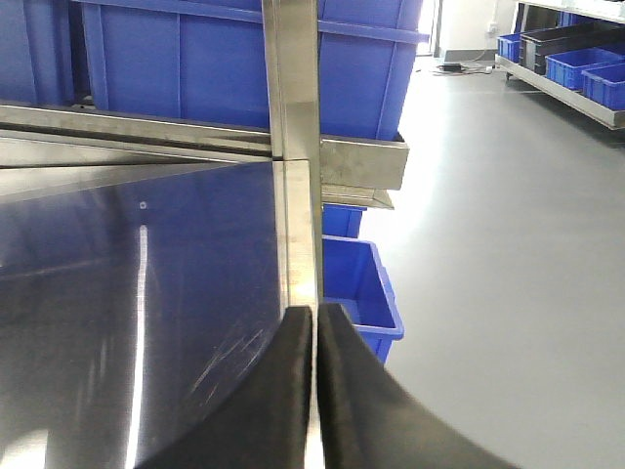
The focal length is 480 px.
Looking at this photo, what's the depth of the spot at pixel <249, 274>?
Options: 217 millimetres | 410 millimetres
410 millimetres
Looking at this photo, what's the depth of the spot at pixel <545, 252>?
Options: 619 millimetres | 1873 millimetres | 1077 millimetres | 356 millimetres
1873 millimetres
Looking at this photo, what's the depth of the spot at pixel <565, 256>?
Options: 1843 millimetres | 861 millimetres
1843 millimetres
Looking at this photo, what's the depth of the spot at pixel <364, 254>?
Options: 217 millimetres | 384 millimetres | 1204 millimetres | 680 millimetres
1204 millimetres
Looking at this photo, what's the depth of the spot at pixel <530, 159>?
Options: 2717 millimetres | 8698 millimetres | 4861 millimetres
2717 millimetres
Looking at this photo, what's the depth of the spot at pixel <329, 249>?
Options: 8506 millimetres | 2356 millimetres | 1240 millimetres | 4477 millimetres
1240 millimetres
